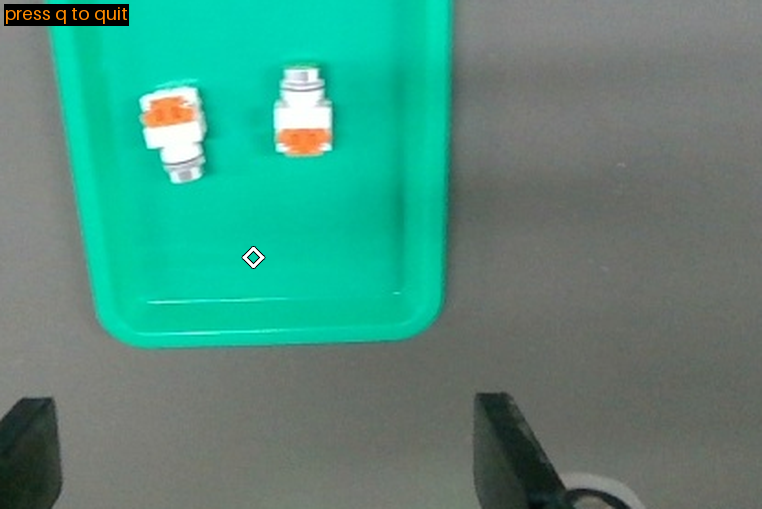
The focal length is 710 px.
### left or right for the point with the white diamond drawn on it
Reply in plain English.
Should be left.

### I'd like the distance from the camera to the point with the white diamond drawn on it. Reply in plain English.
559 mm or so.

